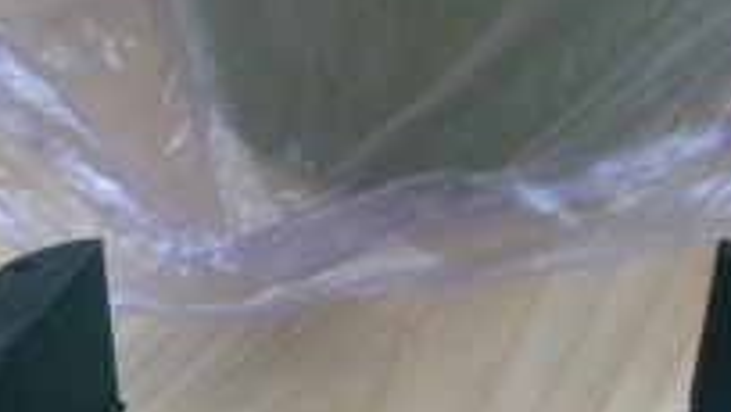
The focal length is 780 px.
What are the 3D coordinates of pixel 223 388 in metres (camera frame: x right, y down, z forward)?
(-0.031, 0.040, 0.165)

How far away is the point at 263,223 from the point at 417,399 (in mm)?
52

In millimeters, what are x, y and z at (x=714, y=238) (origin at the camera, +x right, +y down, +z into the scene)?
(85, 8, 192)

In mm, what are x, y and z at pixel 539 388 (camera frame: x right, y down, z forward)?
(38, 40, 170)

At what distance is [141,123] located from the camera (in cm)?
18.3

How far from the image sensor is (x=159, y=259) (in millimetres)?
168

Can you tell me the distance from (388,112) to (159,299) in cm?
6.8

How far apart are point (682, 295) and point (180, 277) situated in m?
0.118

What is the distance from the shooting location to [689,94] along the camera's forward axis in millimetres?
201

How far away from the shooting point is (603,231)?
191 mm

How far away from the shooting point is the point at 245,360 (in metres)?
0.170

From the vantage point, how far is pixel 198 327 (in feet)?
0.572

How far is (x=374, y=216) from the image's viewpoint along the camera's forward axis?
0.182 metres

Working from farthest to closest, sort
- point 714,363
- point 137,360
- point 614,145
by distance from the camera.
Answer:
point 614,145
point 137,360
point 714,363

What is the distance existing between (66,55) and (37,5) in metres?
0.016

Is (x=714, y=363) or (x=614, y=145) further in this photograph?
(x=614, y=145)

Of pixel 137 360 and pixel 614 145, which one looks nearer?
pixel 137 360

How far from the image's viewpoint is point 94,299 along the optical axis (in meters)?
0.084

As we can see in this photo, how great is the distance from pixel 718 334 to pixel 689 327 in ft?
0.337

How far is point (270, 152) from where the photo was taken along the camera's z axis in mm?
183

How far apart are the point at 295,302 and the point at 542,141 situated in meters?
0.073

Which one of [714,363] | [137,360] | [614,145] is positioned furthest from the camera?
[614,145]
